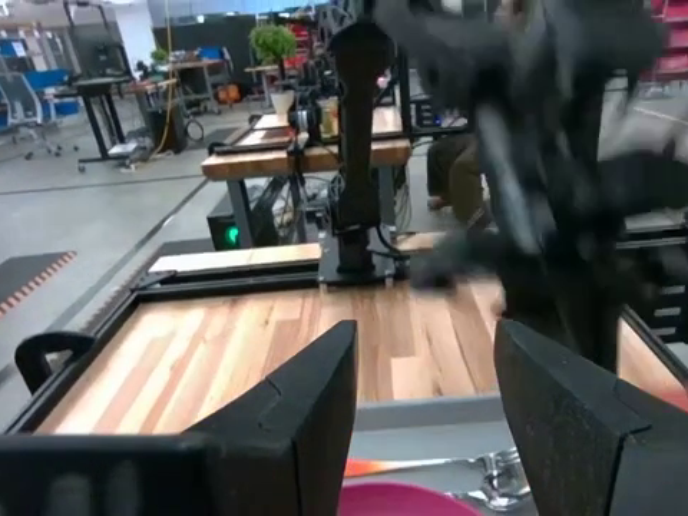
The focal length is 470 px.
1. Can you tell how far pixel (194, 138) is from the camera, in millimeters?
Looks like 5659 millimeters.
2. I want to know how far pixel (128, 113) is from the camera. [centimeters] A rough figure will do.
Around 591 centimeters.
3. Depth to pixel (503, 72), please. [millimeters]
About 270 millimeters.
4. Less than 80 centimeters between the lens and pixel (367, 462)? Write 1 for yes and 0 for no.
1
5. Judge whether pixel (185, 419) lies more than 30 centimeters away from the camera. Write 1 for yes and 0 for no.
1
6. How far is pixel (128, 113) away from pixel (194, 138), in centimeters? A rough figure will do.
About 96 centimeters, straight-line.
